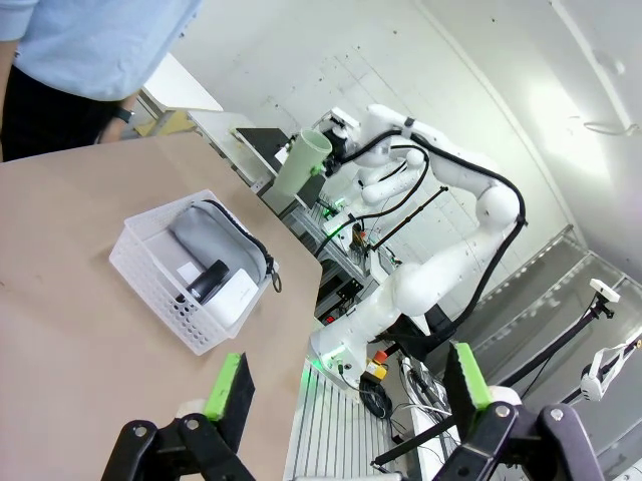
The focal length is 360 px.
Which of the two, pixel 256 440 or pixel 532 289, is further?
pixel 532 289

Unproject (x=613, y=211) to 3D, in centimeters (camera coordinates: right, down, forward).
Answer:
(241.9, -28.0, 230.5)

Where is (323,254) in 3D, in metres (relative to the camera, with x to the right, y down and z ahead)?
(0.013, 0.044, 1.922)

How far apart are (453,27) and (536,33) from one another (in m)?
0.978

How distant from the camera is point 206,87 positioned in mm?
3017

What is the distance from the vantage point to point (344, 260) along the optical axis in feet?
6.270

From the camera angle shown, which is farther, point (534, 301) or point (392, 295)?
point (534, 301)

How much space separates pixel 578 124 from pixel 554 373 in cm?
186.6

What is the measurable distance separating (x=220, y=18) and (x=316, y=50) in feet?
3.015

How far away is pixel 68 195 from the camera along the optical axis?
1.491ft

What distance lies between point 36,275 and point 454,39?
343.2 centimetres

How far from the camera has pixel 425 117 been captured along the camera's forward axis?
2979 mm

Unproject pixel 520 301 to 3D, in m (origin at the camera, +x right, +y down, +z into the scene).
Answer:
(1.899, 0.528, 3.088)

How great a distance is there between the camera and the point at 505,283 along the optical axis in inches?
134.70

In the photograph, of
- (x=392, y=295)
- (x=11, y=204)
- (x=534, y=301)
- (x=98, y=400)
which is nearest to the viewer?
(x=98, y=400)

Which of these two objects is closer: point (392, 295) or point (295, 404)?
point (295, 404)

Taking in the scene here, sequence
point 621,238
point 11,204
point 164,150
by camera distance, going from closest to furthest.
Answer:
point 11,204 < point 164,150 < point 621,238

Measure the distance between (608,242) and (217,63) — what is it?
392.2 cm

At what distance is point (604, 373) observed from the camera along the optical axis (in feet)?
3.371

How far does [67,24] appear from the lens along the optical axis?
381mm

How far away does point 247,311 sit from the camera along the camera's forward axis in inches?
21.44

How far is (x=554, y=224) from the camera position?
3189mm

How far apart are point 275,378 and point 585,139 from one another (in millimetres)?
2770
